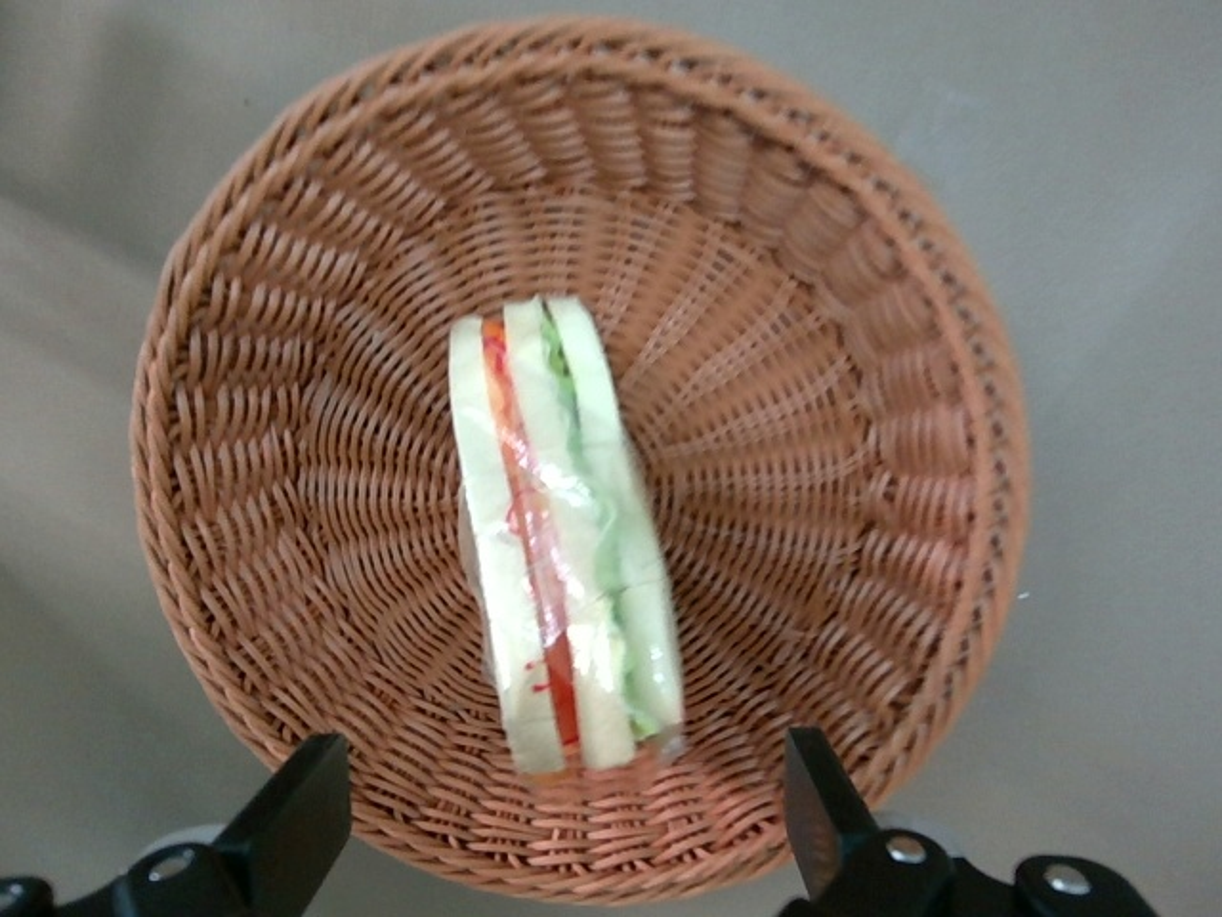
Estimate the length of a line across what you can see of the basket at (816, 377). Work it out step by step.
Physical size ≈ 29.2 cm
Edges: (225, 180), (939, 740)
Size in the image = √((939 - 225)² + (740 - 180)²) = 907 px
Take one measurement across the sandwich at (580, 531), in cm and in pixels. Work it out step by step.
Physical size ≈ 5.1 cm
Edges: (471, 551), (650, 519)
Size in the image = √((650 - 471)² + (551 - 519)²) = 182 px
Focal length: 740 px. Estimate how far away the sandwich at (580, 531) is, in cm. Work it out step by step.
Distance from the camera = focal length · physical size / size in the image = 740 · 5.1 / 182 = 20.7 cm
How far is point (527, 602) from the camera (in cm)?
19.5
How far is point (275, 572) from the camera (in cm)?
28.6
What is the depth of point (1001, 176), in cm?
26.1
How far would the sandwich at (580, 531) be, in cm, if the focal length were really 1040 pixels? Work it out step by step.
Distance from the camera = focal length · physical size / size in the image = 1040 · 5.1 / 182 = 29.1 cm
